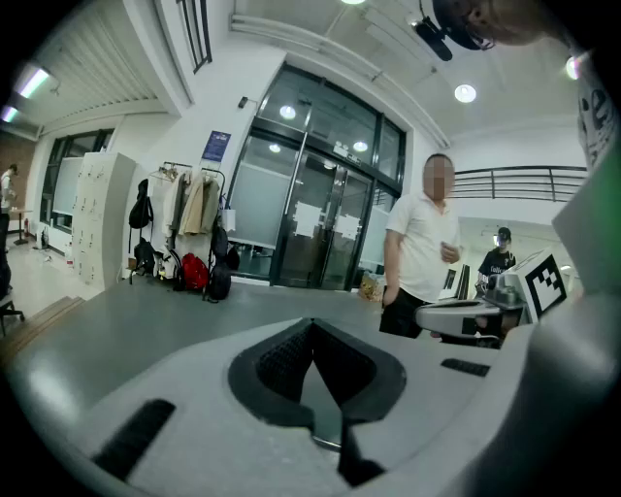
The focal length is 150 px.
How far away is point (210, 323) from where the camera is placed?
1157mm

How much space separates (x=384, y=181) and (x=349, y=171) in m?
1.004

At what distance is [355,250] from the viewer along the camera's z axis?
10.388ft

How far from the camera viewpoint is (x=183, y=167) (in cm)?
138.3

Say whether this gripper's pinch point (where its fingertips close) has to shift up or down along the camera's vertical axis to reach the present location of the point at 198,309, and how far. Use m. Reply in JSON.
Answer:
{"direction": "down", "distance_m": 0.627}

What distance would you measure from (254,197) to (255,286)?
59.38 inches

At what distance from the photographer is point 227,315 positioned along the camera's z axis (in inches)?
54.00

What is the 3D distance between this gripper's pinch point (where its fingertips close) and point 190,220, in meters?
1.769

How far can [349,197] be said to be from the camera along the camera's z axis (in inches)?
115.36

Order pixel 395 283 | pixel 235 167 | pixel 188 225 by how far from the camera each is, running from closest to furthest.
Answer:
pixel 395 283 → pixel 188 225 → pixel 235 167

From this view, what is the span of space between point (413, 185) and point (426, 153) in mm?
1506

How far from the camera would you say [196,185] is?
131.3cm

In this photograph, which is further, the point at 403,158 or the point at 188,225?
the point at 403,158

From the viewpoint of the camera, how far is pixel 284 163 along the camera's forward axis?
7.847ft

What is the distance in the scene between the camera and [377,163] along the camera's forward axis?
3076 millimetres

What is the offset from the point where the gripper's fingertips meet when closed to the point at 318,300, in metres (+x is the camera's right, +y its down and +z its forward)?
(0.109, 0.864, 2.308)

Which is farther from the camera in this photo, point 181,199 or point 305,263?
point 305,263

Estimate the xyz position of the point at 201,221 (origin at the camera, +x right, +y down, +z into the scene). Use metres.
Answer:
(-1.232, -0.279, 1.400)

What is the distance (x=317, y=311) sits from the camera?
6.672ft

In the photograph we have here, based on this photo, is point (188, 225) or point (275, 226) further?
point (275, 226)

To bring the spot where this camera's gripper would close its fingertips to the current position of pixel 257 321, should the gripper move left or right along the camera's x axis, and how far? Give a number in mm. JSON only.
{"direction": "left", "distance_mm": 597}

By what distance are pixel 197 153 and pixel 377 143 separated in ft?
12.520

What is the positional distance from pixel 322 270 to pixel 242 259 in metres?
1.544

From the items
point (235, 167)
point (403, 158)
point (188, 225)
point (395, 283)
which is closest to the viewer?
point (395, 283)

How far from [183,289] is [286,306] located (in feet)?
4.639

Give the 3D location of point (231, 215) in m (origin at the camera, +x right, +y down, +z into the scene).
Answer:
(-1.001, -0.397, 1.673)

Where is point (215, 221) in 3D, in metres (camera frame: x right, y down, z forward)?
(-1.197, -0.313, 1.629)
